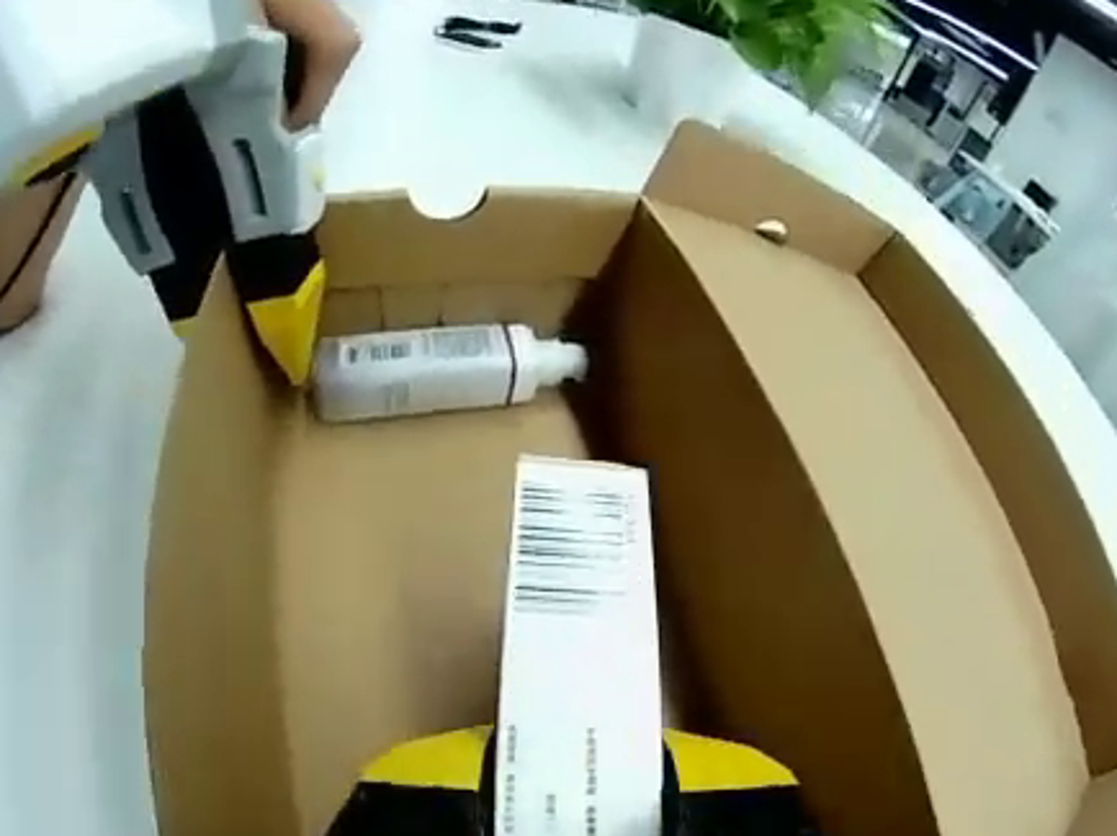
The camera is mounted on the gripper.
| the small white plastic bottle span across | 3 centimeters. |
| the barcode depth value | 10 centimeters. |
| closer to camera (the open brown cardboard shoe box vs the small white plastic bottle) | The open brown cardboard shoe box. |
